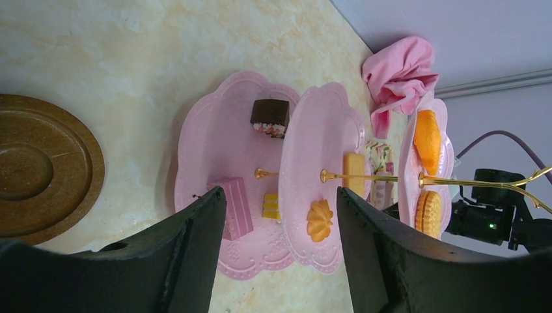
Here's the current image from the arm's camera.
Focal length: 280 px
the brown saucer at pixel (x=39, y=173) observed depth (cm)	21
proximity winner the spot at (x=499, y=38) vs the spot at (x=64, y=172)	spot at (x=64, y=172)
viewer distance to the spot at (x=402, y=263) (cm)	7
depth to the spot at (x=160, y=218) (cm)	28
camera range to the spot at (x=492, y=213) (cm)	46
